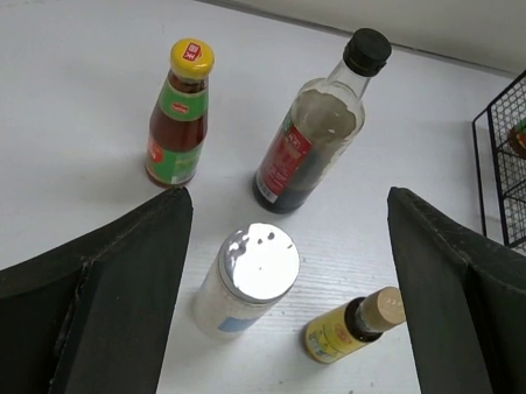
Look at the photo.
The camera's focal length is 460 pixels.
| depth reading for the yellow-capped bottle at (179, 119) | 14.9in |
| the tall dark black-capped bottle at (309, 146) aperture needed | 2.4in |
| range to the tiny yellow-labelled bottle at (352, 326) | 14.1in |
| distance the white silver-lidded jar at (247, 280) to the yellow-capped bottle at (179, 119) | 5.9in |
| 3D distance between the tall dark black-capped bottle at (309, 146) and the tiny yellow-labelled bottle at (352, 326) | 5.9in |
